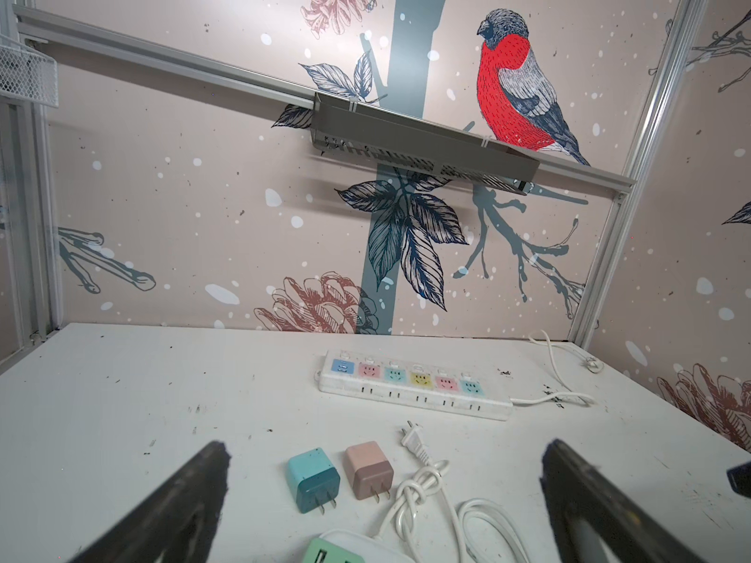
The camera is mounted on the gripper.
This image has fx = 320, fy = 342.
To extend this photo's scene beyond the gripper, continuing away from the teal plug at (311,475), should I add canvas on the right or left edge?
right
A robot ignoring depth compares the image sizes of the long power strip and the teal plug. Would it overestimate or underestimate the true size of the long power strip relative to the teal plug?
underestimate
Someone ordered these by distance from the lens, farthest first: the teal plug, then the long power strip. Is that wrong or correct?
wrong
